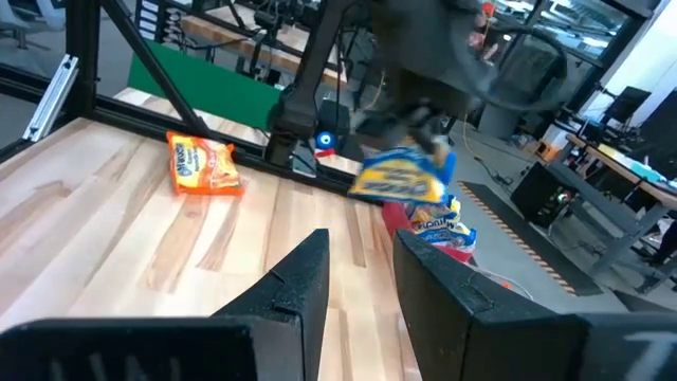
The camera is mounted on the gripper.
**Question:** the red-and-yellow Maruchan packet how wide
Give it in cm. Format: JSON
**Answer:** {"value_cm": 10.1}

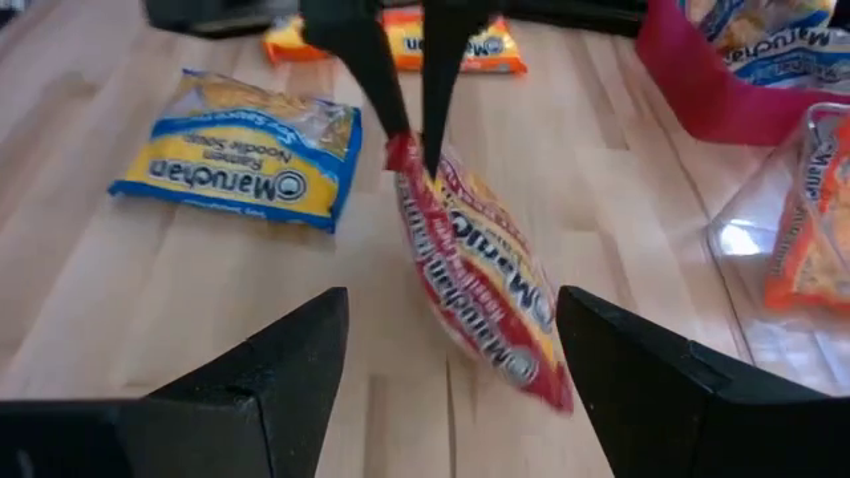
**Question:** the Chicken packet at pixel (253, 148) how wide
Give it in cm. Format: JSON
**Answer:** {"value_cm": 13.1}

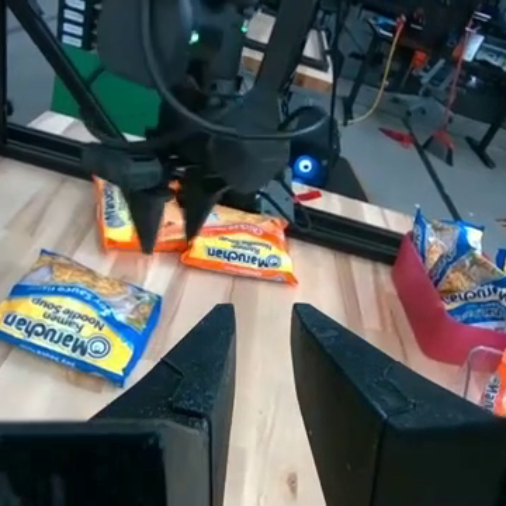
**Question:** the blue packet at pixel (73, 315) how wide
Give it in cm. Format: JSON
**Answer:** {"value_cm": 13.3}

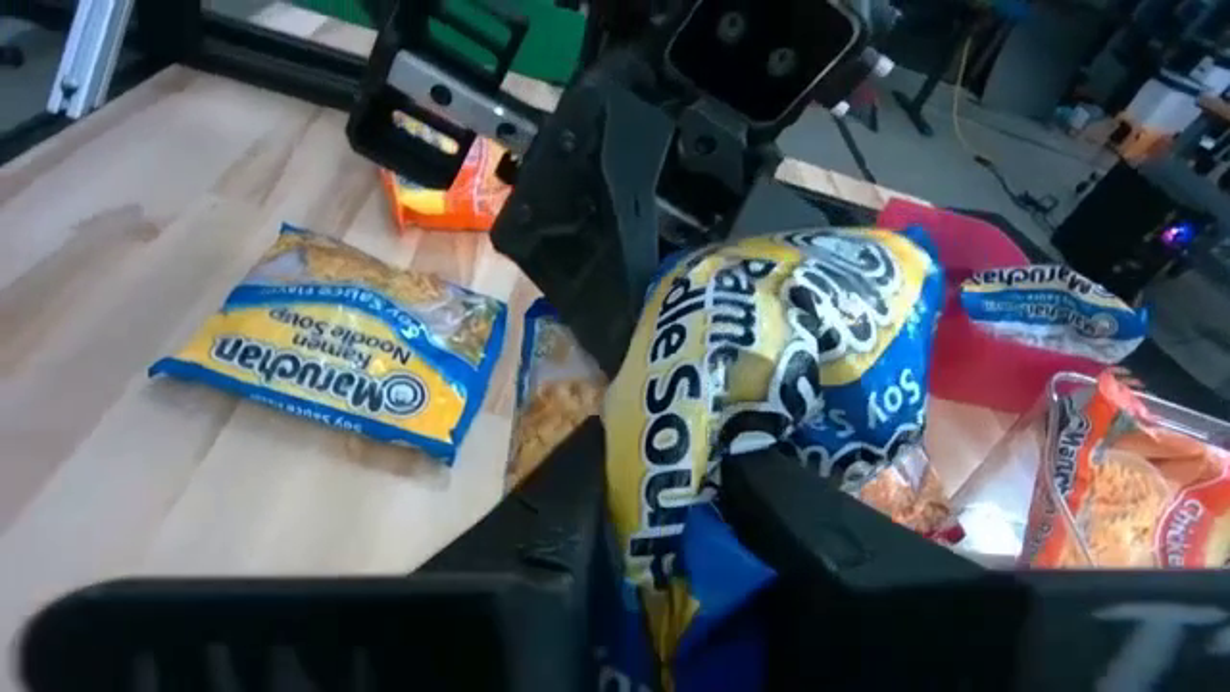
**Question:** the blue-marked Maruchan packet at pixel (1034, 306) how wide
Give it in cm. Format: JSON
**Answer:** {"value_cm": 6.0}

